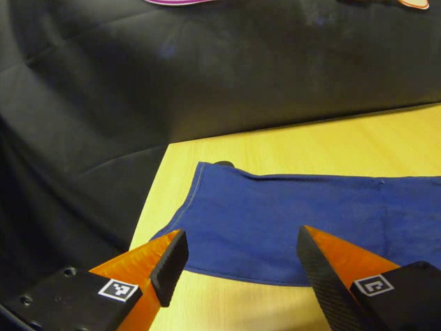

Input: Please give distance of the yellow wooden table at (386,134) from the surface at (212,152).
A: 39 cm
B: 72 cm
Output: A
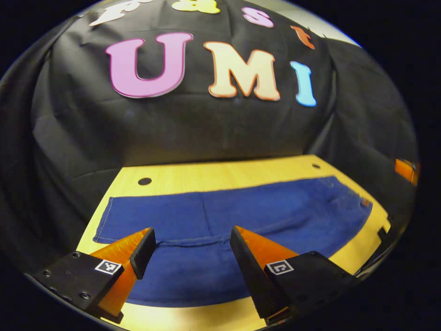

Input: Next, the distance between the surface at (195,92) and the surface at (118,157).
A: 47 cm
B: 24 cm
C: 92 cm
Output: A
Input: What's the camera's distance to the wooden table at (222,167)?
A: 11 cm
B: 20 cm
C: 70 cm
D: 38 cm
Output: C
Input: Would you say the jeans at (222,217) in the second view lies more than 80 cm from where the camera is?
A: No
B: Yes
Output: A
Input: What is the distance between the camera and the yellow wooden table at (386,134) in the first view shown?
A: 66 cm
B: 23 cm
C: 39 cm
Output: C
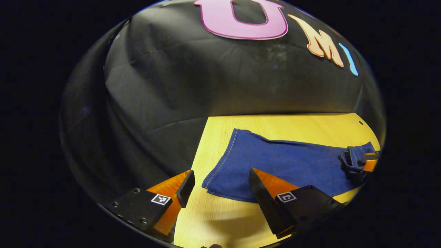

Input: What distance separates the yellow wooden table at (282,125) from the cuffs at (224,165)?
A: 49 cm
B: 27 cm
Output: B
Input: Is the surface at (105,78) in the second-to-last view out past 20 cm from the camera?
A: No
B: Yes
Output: B
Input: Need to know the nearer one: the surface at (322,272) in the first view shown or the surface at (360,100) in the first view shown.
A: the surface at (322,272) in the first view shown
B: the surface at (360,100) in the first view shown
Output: A
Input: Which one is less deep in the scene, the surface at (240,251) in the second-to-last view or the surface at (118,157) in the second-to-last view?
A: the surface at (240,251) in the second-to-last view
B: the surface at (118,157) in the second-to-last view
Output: A
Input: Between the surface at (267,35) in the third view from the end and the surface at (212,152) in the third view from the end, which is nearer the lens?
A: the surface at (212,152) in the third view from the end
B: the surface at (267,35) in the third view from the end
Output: B
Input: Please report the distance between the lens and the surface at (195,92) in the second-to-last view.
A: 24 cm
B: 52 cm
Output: B
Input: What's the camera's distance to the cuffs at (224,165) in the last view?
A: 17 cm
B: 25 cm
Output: B
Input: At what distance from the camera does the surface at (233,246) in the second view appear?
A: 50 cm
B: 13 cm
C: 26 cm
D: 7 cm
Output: B
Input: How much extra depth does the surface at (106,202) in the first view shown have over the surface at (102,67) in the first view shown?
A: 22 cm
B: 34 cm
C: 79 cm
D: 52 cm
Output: A
